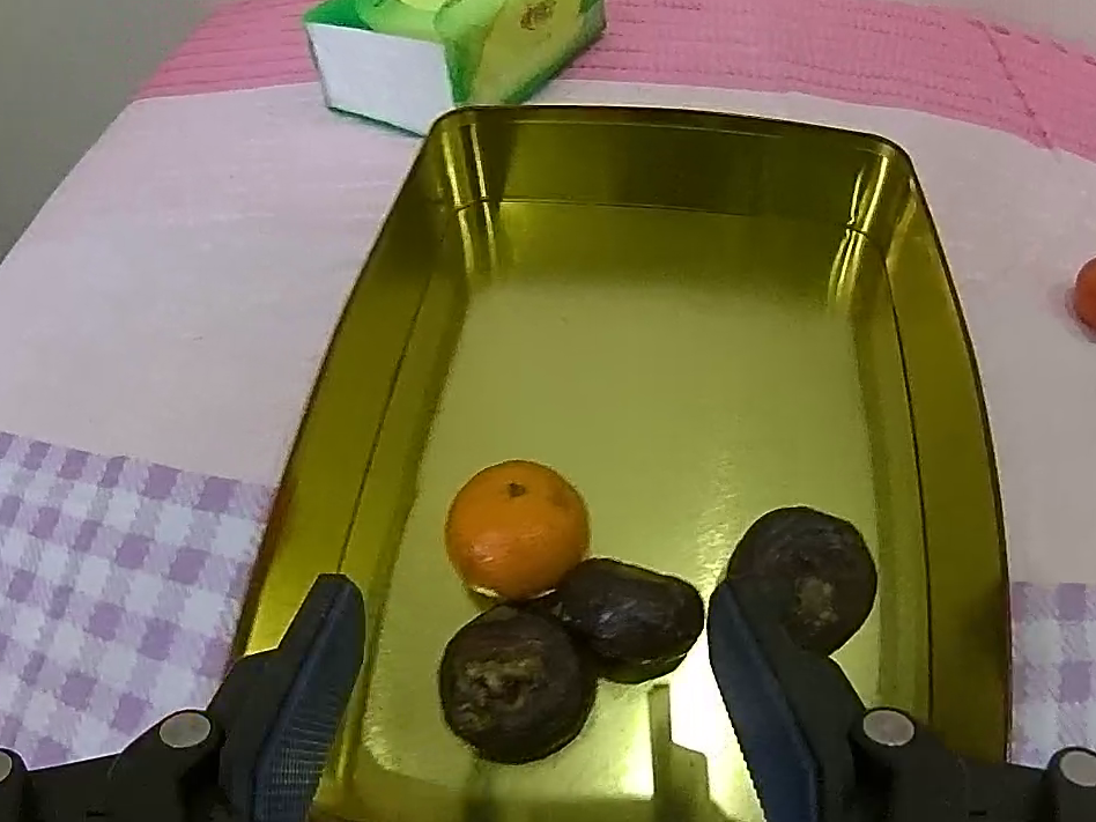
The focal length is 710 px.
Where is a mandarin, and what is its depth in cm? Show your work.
Location: (517, 528)
Endpoints: (461, 581), (566, 480)
Span in pixels = √((566 - 461)² + (581 - 480)²) = 146 px
Real span ≈ 3.8 cm
Distance = focal length × real span / span in pixels = 710 × 3.8 / 146 = 18.5 cm
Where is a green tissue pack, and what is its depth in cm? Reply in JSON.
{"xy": [459, 14], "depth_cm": 27.6}
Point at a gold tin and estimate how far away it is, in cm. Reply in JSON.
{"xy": [945, 360], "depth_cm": 18.6}
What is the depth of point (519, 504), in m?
0.181
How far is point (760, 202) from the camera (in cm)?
26.2
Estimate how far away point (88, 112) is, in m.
0.595
